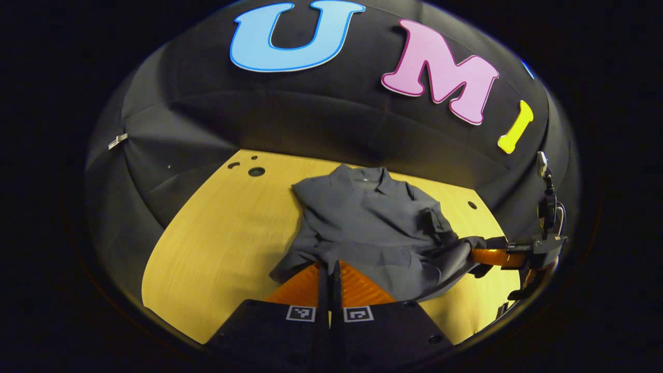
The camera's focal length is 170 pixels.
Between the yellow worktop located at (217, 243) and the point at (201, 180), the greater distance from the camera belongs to the point at (201, 180).
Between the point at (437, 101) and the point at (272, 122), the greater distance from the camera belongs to the point at (272, 122).
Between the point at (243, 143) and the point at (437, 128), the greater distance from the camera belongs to the point at (243, 143).
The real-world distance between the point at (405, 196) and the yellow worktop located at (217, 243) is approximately 49.5 cm.
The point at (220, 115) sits 39.2 cm from the camera.
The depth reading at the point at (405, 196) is 45.1 cm.
